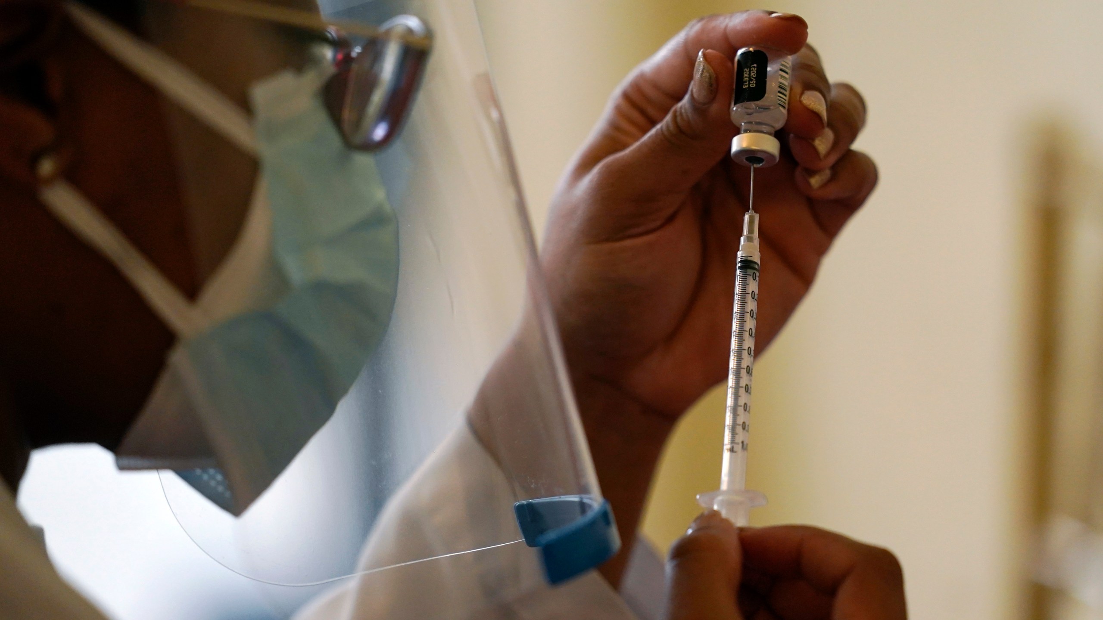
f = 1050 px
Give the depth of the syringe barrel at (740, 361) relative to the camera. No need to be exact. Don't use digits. Thirty-four centimetres
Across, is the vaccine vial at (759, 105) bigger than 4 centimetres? No
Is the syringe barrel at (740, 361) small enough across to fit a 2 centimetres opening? Yes
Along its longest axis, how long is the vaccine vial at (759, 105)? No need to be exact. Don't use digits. Four centimetres
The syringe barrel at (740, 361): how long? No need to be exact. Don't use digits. Nine centimetres
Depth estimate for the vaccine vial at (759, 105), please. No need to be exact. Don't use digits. Thirty-one centimetres
